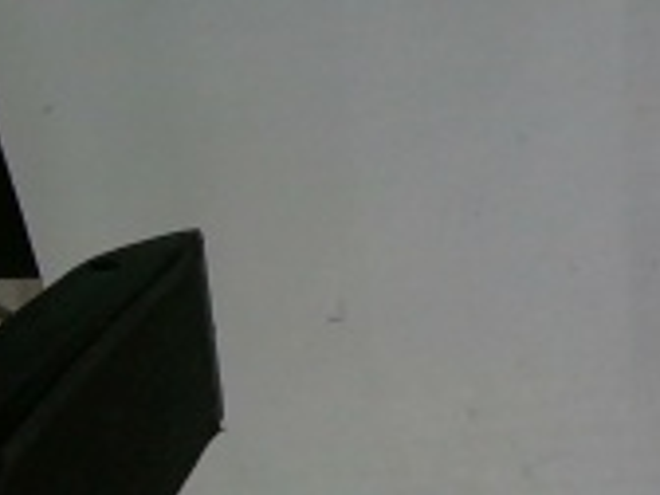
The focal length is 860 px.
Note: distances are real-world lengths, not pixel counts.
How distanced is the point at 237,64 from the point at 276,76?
12 mm

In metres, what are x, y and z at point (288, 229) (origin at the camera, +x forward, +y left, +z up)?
(0.272, 0.011, 0.006)

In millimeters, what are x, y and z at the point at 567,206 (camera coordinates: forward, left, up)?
(240, -69, 12)

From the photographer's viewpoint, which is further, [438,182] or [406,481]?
[406,481]

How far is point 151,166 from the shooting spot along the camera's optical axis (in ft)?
0.917

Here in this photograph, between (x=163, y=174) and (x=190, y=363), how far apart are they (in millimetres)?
191

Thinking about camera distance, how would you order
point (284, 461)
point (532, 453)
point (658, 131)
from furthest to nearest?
point (284, 461) > point (532, 453) > point (658, 131)

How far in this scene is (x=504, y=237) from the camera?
0.818 ft

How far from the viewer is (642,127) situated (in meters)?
0.224

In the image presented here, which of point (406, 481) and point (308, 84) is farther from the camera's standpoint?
point (406, 481)

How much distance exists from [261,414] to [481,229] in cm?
10.3

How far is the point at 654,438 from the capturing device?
0.257 m

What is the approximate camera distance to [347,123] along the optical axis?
9.95 inches

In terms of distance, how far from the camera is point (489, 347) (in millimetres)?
264

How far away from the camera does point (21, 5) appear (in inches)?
10.81

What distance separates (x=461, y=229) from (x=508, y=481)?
0.293 feet

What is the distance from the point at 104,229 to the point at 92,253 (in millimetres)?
10

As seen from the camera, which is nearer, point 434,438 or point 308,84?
point 308,84

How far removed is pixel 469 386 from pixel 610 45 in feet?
0.381

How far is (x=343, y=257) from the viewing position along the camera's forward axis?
26.9 cm

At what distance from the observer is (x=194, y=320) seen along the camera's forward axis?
0.315 ft

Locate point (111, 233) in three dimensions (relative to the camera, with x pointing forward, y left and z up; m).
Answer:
(0.293, 0.066, 0.005)

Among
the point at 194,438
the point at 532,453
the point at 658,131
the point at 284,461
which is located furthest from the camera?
the point at 284,461
